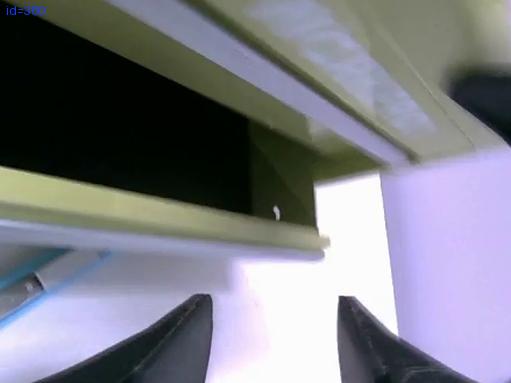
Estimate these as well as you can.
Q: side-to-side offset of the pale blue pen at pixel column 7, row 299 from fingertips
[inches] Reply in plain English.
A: 4.7 inches left to line up with the pale blue pen at pixel column 7, row 299.
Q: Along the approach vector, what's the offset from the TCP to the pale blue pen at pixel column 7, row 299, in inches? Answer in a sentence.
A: The pale blue pen at pixel column 7, row 299 is 1.2 inches ahead.
